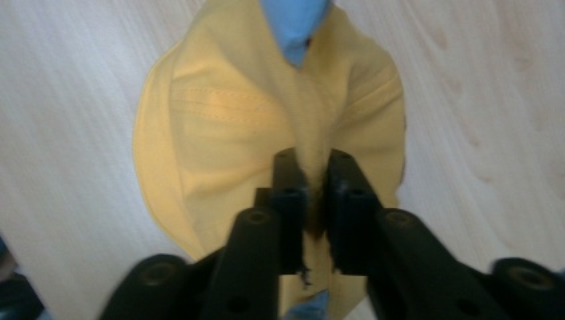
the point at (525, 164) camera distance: 9.7 inches
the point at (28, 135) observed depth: 7.7 inches
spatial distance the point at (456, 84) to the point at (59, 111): 11.6 inches
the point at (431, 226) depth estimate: 9.5 inches
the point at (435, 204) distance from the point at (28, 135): 12.1 inches
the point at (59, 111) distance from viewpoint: 7.7 inches
